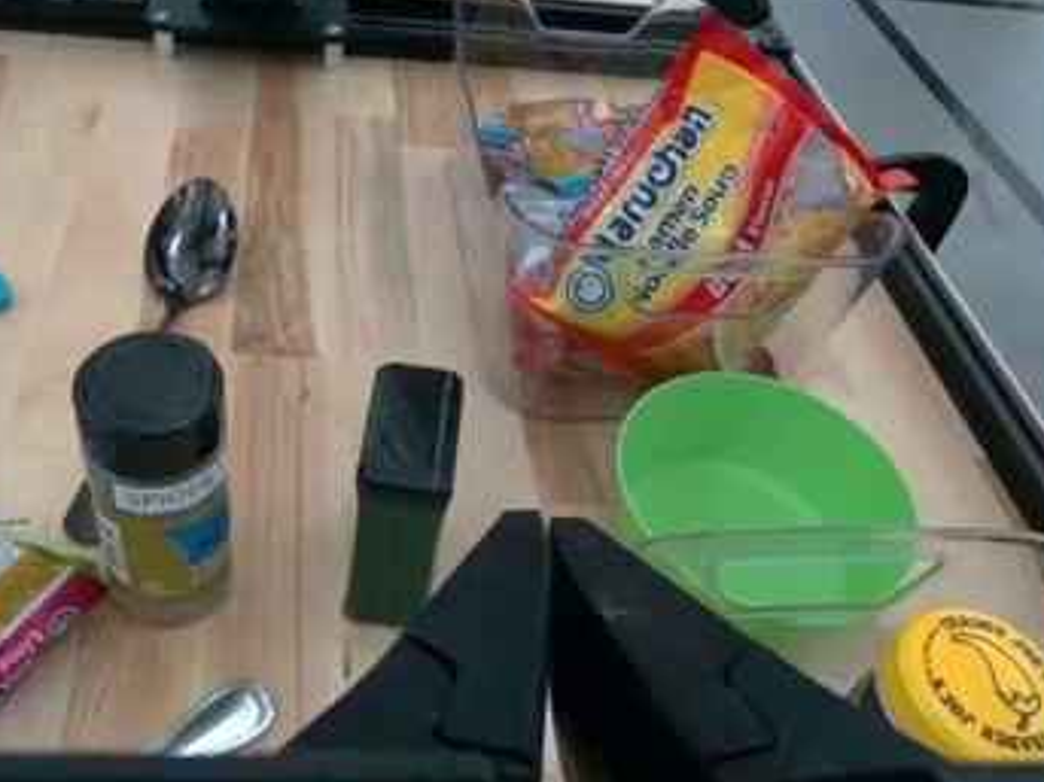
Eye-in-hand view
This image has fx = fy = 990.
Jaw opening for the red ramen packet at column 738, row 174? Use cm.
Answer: 9.3 centimetres
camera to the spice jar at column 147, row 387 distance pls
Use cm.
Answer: 29.2 centimetres
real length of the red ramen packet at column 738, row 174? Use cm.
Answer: 13.9 centimetres
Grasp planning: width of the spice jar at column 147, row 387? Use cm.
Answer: 4.1 centimetres
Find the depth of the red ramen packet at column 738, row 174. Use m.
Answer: 0.387 metres
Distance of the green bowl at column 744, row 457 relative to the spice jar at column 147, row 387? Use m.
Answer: 0.265 metres
